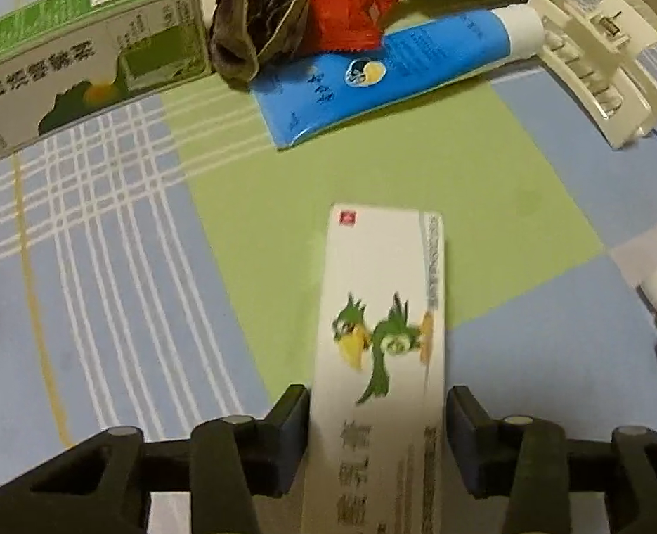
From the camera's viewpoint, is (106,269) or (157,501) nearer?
(157,501)

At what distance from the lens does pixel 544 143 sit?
214 mm

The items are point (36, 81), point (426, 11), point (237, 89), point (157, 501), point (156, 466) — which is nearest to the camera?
point (156, 466)

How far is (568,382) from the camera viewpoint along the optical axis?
0.560 feet

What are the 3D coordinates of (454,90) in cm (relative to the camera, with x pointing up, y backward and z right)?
(8.0, -22.3, 5.6)

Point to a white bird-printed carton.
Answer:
[381,345]

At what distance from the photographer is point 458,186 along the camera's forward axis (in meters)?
0.202

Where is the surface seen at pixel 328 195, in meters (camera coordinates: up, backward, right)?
(0.027, -0.199, 0.000)

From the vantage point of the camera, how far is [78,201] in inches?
7.67

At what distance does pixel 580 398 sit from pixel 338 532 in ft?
0.329

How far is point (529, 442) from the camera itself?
0.087 metres

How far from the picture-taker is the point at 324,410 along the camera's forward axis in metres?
0.137

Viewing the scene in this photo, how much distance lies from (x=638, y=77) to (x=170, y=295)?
22.0cm

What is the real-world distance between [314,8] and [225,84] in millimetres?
52

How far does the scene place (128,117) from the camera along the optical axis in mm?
212

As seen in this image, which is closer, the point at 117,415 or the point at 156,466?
the point at 156,466

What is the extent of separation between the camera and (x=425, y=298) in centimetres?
14.7

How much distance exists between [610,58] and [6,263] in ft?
0.880
